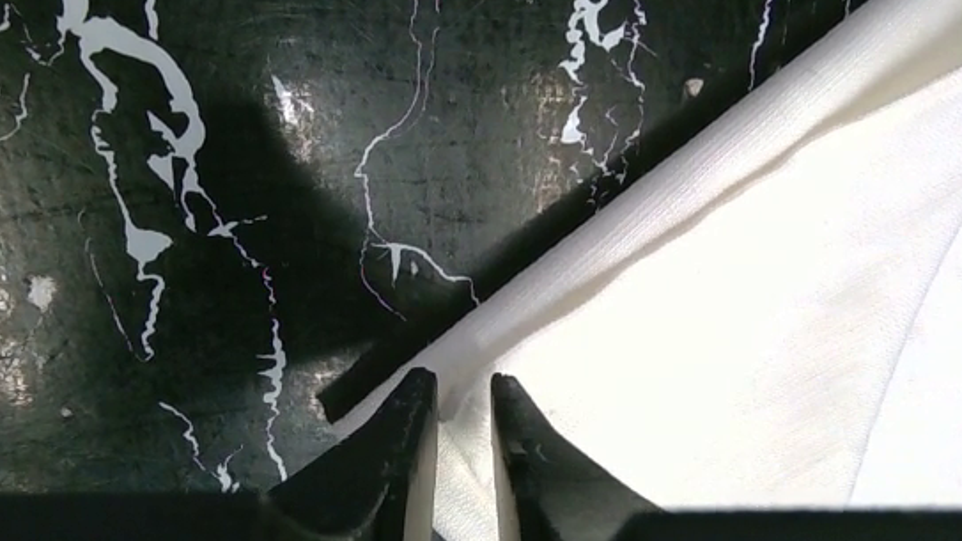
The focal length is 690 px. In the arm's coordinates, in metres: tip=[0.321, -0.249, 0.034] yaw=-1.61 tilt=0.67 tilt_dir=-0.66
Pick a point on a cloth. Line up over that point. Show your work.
Cloth: pixel (783, 327)
Where the gripper would land: (454, 374)
Offset right in the picture ≈ 0.106 m
Offset up in the picture ≈ -0.007 m (as if seen from straight overhead; perspective puts the point's pixel above the landing spot)
Picture right, in the arm's axes = (cos(yaw), sin(yaw)) = (cos(-1.61), sin(-1.61)) = (-0.039, -0.999)
Picture up, in the arm's axes = (-sin(yaw), cos(yaw)) = (0.999, -0.039)
Move = offset right * picture right + offset up * picture up = 0.106 * (-0.039, -0.999) + (-0.007) * (0.999, -0.039) = (-0.011, -0.106) m
Target = tip + move = (0.321, -0.249) + (-0.011, -0.106) = (0.310, -0.355) m
Distance to move = sqrt((-0.011)^2 + (-0.106)^2) = 0.107 m
Already lined up (within 0.02 m)? 0.107 >= 0.02, so no
